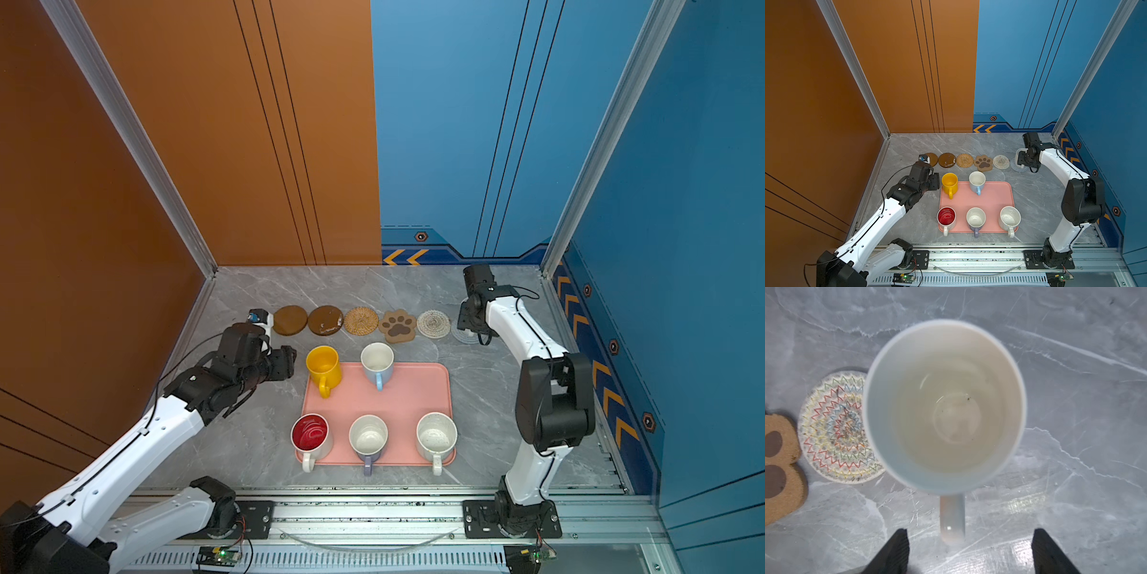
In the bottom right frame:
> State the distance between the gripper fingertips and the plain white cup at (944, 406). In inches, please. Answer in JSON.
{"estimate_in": 4.9}
